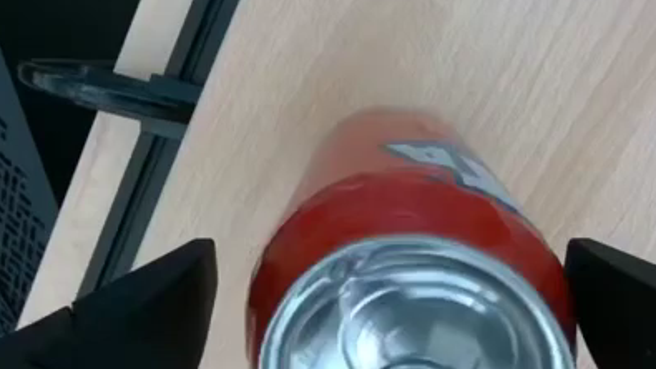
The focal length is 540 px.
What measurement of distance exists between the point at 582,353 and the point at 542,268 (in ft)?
0.46

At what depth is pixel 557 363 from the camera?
0.08 m

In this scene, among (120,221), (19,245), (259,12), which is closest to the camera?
(259,12)

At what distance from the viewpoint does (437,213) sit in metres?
0.09

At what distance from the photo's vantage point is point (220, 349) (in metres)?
0.21

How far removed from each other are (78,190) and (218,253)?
0.262 feet

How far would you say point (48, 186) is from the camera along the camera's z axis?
20.62 inches

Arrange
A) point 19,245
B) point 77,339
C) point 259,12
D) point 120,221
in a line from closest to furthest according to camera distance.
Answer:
point 77,339, point 259,12, point 120,221, point 19,245

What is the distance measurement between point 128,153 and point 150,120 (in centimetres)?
2.7

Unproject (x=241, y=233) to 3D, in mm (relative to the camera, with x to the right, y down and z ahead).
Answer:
(-32, 18, 203)

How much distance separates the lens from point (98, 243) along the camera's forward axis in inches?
9.39

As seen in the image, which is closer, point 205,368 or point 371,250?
point 371,250

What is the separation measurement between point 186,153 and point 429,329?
0.14 meters

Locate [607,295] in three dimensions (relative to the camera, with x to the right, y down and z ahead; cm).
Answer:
(4.8, 1.9, 9.2)

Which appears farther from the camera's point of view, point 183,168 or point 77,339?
point 183,168

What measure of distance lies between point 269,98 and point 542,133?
100mm

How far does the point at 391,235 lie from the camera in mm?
84

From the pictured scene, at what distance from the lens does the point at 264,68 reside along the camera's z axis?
191 mm

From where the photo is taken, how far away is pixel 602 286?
93mm

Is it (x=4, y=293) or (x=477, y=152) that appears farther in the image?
(x=4, y=293)

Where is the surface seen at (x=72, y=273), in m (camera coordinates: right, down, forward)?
(-0.115, 0.040, 0.244)

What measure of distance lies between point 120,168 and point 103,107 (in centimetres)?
3.3

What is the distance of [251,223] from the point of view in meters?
0.20
